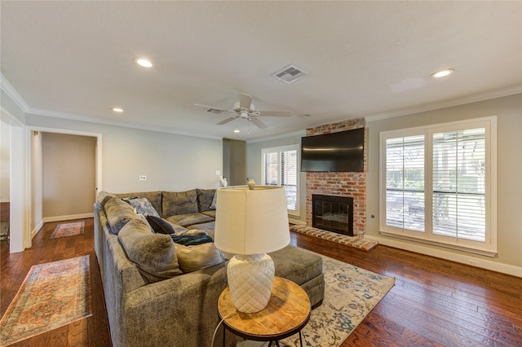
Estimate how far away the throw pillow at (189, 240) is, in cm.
171.6
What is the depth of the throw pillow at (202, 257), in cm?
145.9
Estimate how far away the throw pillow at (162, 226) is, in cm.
225.2
